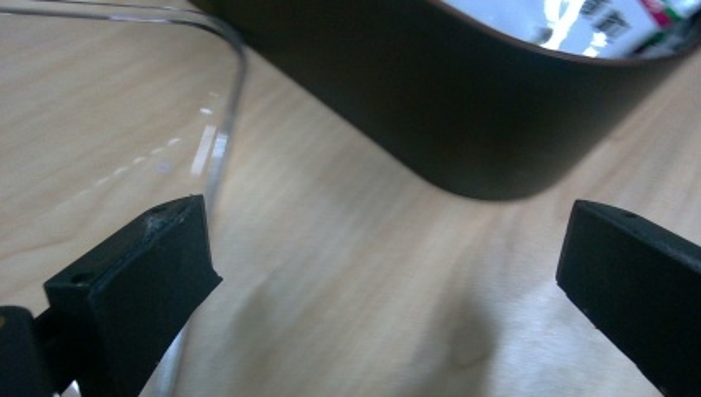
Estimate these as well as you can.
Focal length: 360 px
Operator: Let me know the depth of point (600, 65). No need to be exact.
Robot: The camera depth at point (600, 65) is 8 centimeters.
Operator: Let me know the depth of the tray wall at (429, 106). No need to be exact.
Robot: The camera depth at the tray wall at (429, 106) is 11 centimeters.
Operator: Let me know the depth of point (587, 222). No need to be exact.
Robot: The camera depth at point (587, 222) is 8 centimeters.
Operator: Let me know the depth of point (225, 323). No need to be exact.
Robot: The camera depth at point (225, 323) is 11 centimeters.
